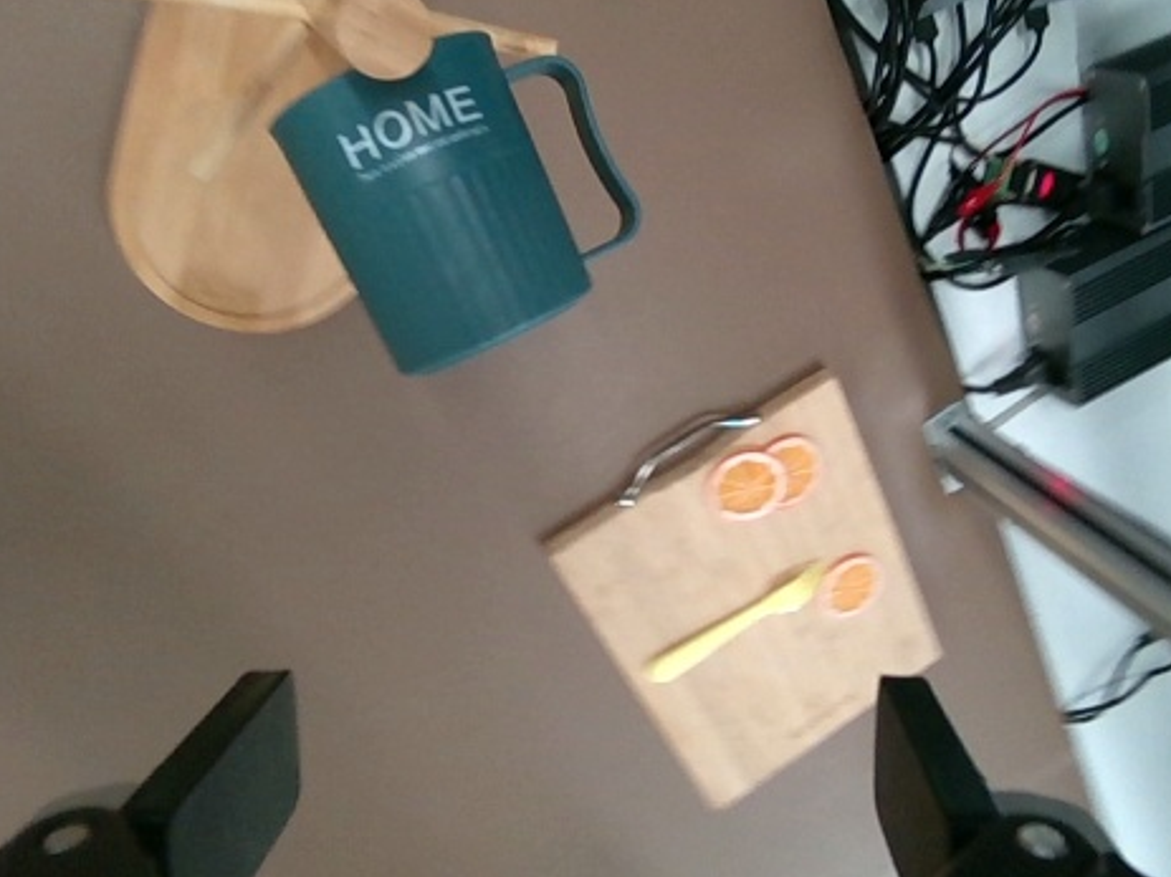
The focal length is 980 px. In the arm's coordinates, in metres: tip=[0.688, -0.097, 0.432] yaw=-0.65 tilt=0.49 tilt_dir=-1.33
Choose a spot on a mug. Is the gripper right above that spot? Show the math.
Mug: at (423, 180)
Spot straight below the gripper: (388, 343)
Gap right in the image ≈ 0.016 m
Gap up in the image ≈ 0.057 m
Image right, in the arm's axes = (cos(yaw), sin(yaw)) = (cos(-0.65), sin(-0.65)) = (0.796, -0.605)
Image up, in the arm's axes = (-sin(yaw), cos(yaw)) = (0.605, 0.796)
Move = gap right · image right + gap up · image up = 0.016 · (0.796, -0.605) + 0.057 · (0.605, 0.796) = (0.047, 0.036) m
Goal = tip + move = (0.688, -0.097) + (0.047, 0.036) = (0.735, -0.061) m
Distance to move = √(0.047² + 0.036²) = 0.059 m
Lined up (within 0.02 m)? 0.059 ≥ 0.02, so no
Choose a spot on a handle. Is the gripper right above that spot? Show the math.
Handle: at (547, 66)
Spot straight below the gripper: (388, 343)
Gap right in the image ≈ 0.084 m
Gap up in the image ≈ 0.081 m
Image right, in the arm's axes = (cos(yaw), sin(yaw)) = (cos(-0.65), sin(-0.65)) = (0.796, -0.605)
Image up, in the arm's axes = (-sin(yaw), cos(yaw)) = (0.605, 0.796)
Move = gap right · image right + gap up · image up = 0.084 · (0.796, -0.605) + 0.081 · (0.605, 0.796) = (0.116, 0.014) m
Goal = tip + move = (0.688, -0.097) + (0.116, 0.014) = (0.804, -0.083) m
Distance to move = √(0.116² + 0.014²) = 0.117 m
Lined up (within 0.02 m)? 0.117 ≥ 0.02, so no
